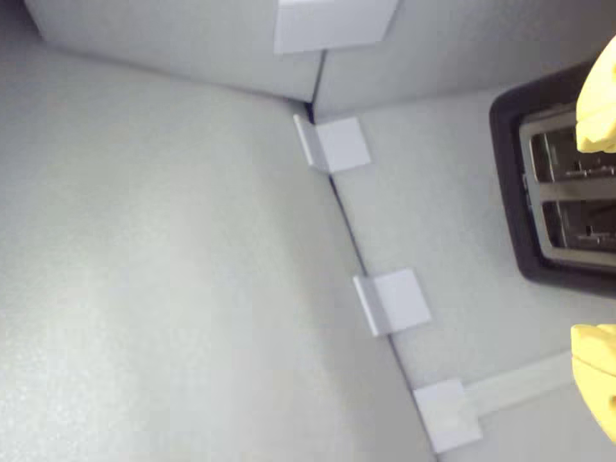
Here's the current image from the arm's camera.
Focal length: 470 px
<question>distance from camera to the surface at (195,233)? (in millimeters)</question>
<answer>about 423mm</answer>
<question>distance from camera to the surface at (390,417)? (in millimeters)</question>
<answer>about 473mm</answer>
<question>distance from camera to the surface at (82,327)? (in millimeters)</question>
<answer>about 353mm</answer>
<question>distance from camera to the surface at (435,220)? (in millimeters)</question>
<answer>about 601mm</answer>
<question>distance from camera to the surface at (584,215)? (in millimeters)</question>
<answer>about 483mm</answer>
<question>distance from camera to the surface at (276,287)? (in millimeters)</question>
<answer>about 440mm</answer>
